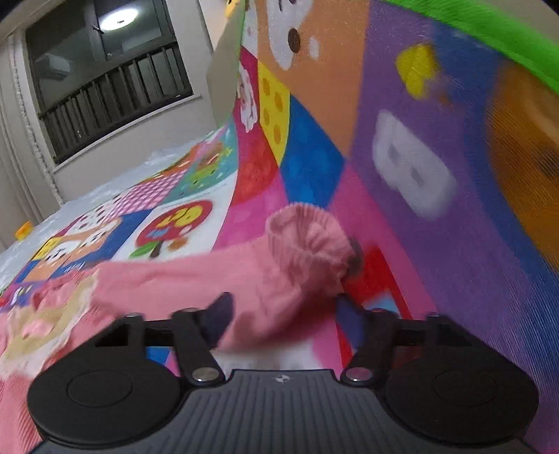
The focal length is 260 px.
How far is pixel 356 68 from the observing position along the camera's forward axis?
0.110 metres

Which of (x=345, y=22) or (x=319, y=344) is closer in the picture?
(x=345, y=22)

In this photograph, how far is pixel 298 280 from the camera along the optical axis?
0.461ft

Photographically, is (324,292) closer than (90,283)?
Yes

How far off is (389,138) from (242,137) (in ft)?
1.165

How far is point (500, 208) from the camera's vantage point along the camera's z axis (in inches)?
2.47

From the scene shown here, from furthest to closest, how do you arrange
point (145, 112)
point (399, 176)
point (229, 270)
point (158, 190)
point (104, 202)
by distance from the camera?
point (145, 112)
point (104, 202)
point (158, 190)
point (229, 270)
point (399, 176)

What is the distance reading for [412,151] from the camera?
9.8 cm

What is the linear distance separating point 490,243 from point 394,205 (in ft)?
0.187

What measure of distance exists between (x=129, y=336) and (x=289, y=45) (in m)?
0.217

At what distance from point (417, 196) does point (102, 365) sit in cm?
13.0

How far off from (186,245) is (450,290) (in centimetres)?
27.2

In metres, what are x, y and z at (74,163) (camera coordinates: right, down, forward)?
(-1.748, -0.616, 1.609)

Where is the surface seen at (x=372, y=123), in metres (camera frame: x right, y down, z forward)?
(0.045, -0.057, 0.117)

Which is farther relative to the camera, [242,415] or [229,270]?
[229,270]

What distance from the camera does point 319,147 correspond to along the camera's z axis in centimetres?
18.5

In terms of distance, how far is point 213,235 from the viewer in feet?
0.961

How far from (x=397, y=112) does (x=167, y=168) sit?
0.723 m

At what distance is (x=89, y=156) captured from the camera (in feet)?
5.377

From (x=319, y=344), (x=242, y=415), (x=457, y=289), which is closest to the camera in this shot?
(x=242, y=415)

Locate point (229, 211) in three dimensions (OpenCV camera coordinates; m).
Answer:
(-0.068, -0.033, 0.325)

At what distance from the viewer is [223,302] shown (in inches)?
4.41

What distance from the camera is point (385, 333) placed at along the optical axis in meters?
0.075
